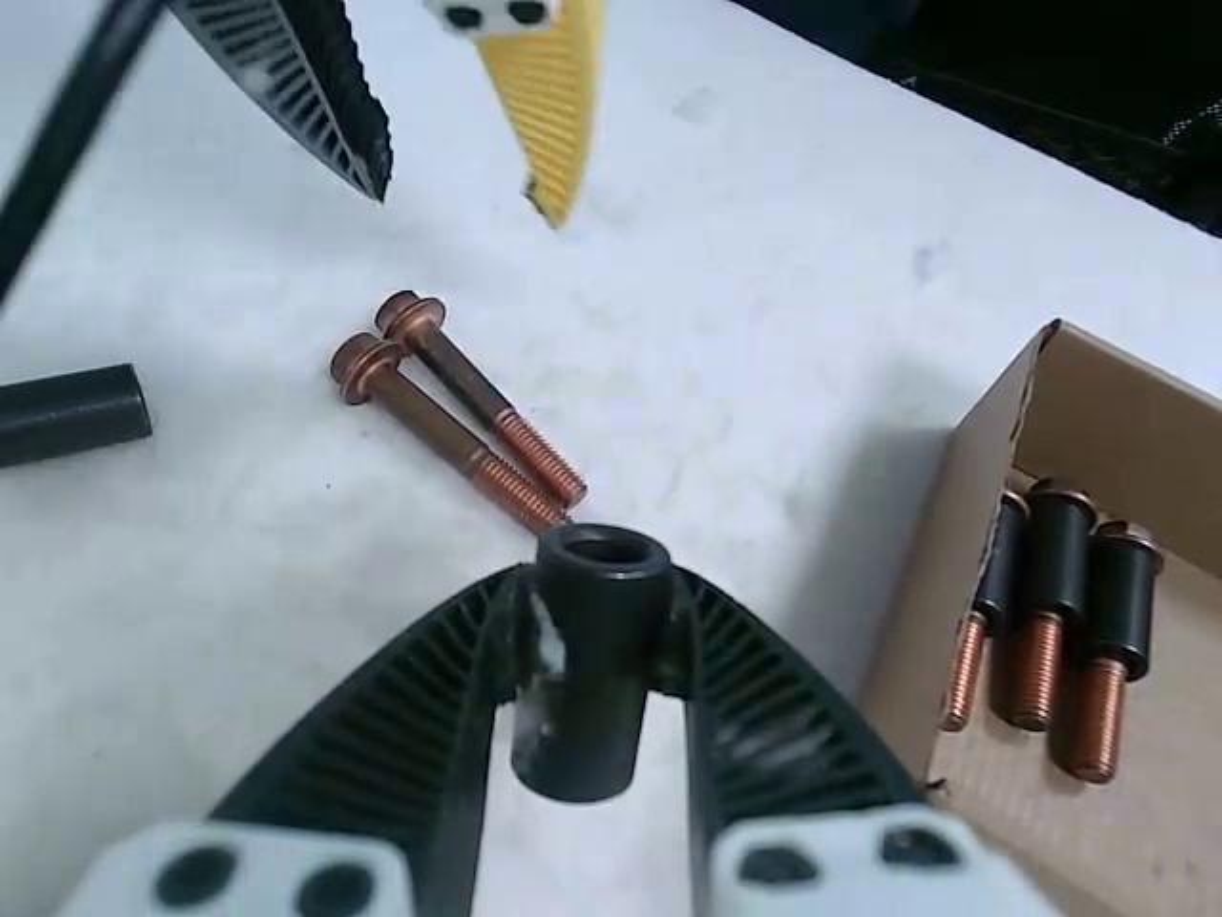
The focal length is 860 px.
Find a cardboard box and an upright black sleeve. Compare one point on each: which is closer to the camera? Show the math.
Cardboard box: pixel (997, 446), depth ≈ 21.6 cm
Upright black sleeve: pixel (589, 669), depth ≈ 12.2 cm
Compare the depths: 12.2 < 21.6
Closer: upright black sleeve
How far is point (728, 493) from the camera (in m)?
0.240
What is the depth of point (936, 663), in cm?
17.3
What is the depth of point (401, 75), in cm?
32.1
